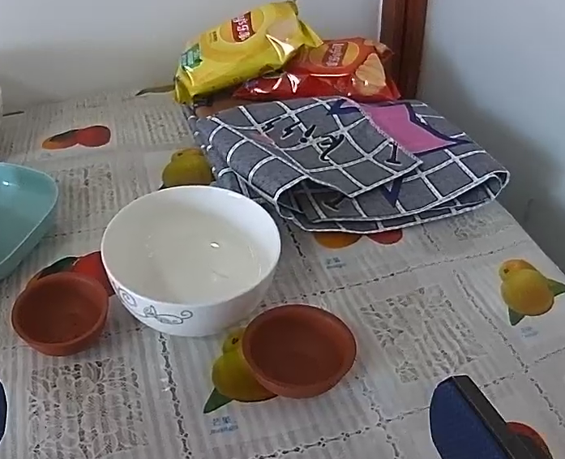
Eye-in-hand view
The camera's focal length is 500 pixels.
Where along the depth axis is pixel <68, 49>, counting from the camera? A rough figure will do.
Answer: 61 cm
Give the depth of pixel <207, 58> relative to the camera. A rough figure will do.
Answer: 57 cm
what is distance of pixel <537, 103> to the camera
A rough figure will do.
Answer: 56 cm
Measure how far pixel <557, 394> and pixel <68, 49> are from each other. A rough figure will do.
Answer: 69 cm
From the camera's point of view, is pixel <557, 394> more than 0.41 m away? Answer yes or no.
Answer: No
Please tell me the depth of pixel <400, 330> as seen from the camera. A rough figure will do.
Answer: 36 cm
